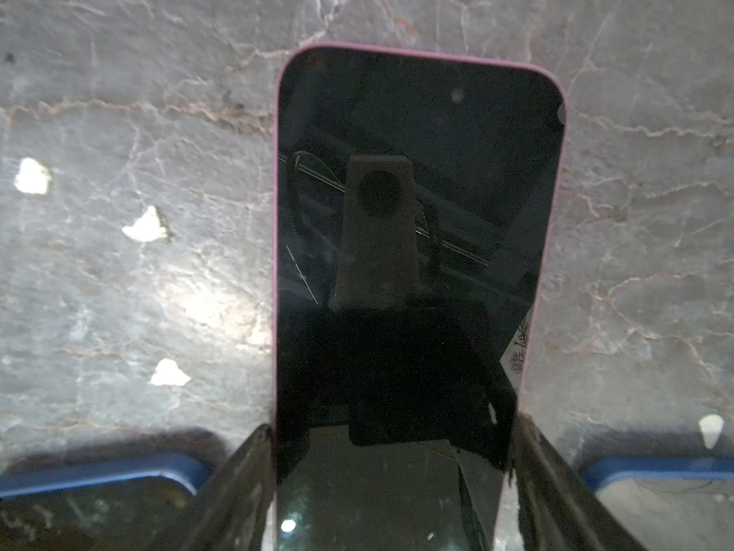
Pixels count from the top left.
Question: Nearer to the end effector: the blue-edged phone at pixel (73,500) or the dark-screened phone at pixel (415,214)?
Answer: My pick is the dark-screened phone.

